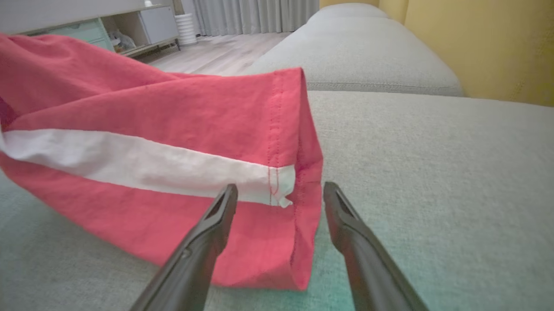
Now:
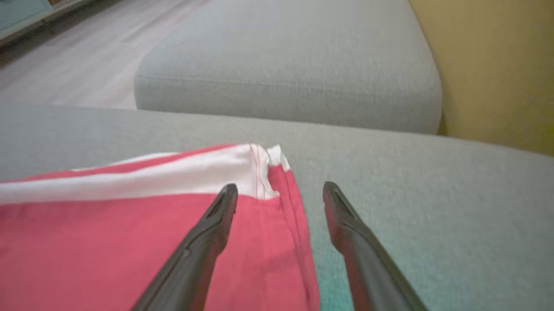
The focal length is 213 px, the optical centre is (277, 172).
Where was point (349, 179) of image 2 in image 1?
[432, 99]
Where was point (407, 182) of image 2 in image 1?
[463, 101]
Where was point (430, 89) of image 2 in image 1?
[456, 84]
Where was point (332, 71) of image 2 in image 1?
[389, 73]
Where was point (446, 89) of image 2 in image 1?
[464, 91]
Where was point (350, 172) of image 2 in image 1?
[431, 98]
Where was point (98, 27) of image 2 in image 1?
hidden
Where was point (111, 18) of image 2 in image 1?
[162, 66]
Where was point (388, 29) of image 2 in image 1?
[418, 54]
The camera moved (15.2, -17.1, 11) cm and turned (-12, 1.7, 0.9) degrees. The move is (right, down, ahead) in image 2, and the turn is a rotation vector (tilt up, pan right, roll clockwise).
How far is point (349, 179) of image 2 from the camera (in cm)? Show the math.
In image 1: (432, 99)
Lens distortion: small
Corrected for the turn = (432, 99) rotated by (12, -1.7, -0.9) degrees = (436, 44)
Parallax in y = 44 - 179 = -135 px
Pixels from centre = 44 - 172 = -128 px
Depth = (focal length * move down - pixels from centre * move ahead) / parallax = (213 * (-17.1) - (-128) * 11) / (-135) = (-3642.3 - (-1408)) / (-135) = -2234.3 / (-135) = 16.6 cm
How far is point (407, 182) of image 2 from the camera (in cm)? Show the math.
In image 1: (463, 101)
Lens distortion: too large to triangulate
Depth ~ 15.9 cm
